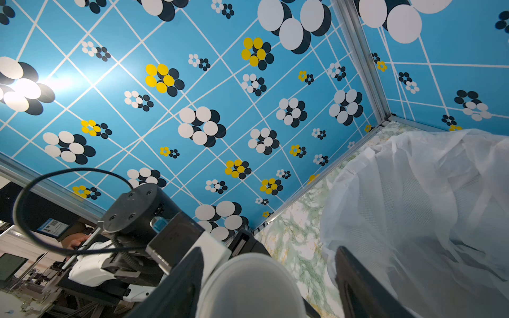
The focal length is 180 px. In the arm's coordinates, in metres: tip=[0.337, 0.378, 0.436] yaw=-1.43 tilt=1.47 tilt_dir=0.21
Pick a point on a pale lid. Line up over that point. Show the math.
Pale lid: at (248, 283)
Where the gripper would land: (265, 256)
Gap right in the image ≈ -0.012 m
Gap up in the image ≈ -0.009 m
Image right, in the arm's axes = (cos(yaw), sin(yaw)) = (cos(-1.43), sin(-1.43)) = (0.140, -0.990)
Image up, in the arm's axes = (-sin(yaw), cos(yaw)) = (0.990, 0.140)
Move = gap right × image right + gap up × image up = -0.012 × (0.140, -0.990) + (-0.009) × (0.990, 0.140) = (-0.011, 0.011) m
Target = tip + move = (0.337, 0.378) + (-0.011, 0.011) = (0.326, 0.389) m
Length of the move = √((-0.011)² + 0.011²) = 0.016 m
Already lined up (within 0.02 m)? 0.016 < 0.02, so yes
